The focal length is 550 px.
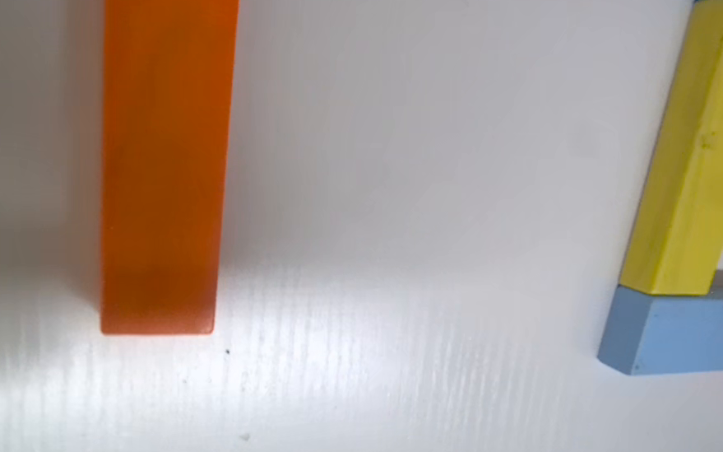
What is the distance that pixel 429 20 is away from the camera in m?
0.164

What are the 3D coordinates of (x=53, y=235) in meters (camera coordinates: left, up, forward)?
(0.077, -0.002, 0.128)

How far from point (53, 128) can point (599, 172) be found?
0.556ft

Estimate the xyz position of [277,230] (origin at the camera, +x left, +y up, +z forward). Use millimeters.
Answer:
(24, -2, 154)

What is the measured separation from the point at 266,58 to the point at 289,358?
7.9 cm

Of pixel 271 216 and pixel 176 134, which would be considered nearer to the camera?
pixel 176 134

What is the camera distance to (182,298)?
13.2cm

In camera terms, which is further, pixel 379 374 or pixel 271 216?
pixel 379 374

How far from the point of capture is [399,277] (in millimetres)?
175

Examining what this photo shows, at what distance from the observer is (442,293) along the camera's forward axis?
184 mm

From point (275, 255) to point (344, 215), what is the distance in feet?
0.076

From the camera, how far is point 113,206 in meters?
0.122

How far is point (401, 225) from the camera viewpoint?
17.2 centimetres

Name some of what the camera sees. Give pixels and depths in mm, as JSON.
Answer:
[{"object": "yellow bar", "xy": [706, 151], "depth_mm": 203}, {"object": "orange block", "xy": [163, 115], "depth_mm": 124}]

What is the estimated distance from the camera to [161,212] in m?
0.127

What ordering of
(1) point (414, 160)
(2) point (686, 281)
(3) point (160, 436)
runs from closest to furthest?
(3) point (160, 436)
(1) point (414, 160)
(2) point (686, 281)

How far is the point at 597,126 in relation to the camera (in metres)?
0.199
